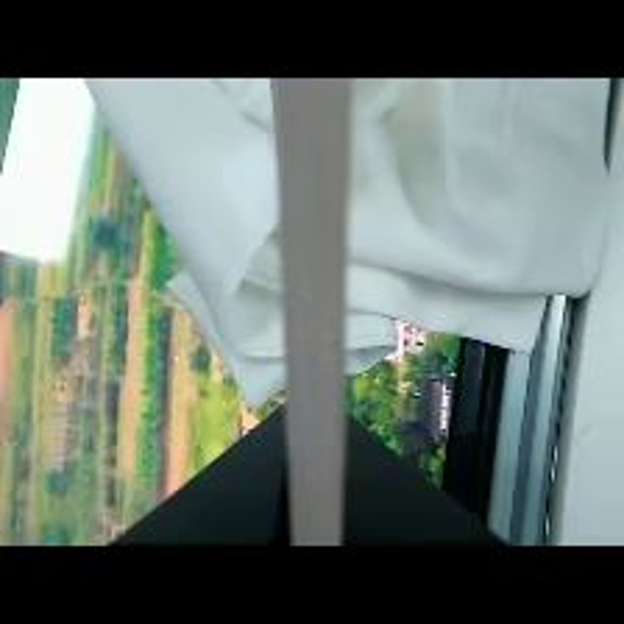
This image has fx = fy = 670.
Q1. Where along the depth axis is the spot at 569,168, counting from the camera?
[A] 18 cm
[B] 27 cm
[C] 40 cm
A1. [C]

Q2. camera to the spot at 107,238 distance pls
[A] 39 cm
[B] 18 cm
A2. [A]

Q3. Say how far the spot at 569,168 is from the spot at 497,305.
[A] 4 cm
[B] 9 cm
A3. [B]

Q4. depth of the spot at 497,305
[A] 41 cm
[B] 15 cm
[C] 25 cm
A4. [A]

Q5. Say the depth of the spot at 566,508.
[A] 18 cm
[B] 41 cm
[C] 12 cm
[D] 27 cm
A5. [B]

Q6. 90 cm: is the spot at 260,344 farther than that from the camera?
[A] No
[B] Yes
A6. [A]

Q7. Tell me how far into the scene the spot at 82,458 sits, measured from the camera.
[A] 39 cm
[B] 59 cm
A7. [A]

